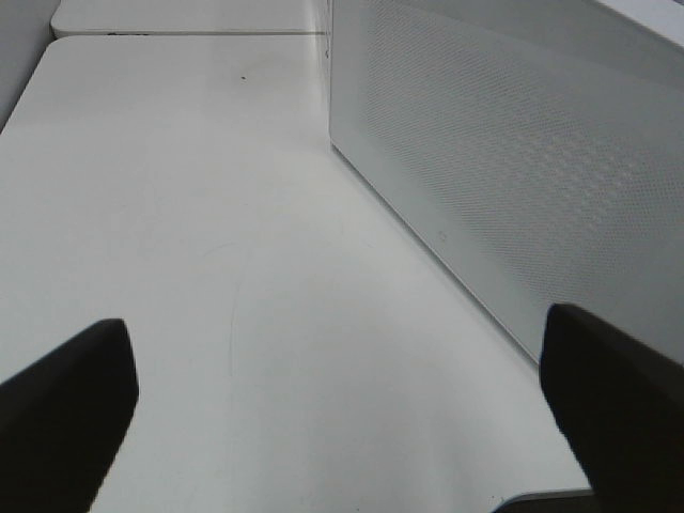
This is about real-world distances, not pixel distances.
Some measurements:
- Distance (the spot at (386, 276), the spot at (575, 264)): 17 centimeters.
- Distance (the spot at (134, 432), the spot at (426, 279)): 25 centimeters.
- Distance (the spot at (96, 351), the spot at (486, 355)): 34 centimeters.
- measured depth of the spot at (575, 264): 32 centimeters.
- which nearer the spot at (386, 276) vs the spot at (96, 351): The spot at (96, 351).
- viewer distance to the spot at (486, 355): 40 centimeters.
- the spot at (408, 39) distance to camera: 38 centimeters.
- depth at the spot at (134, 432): 36 centimeters.
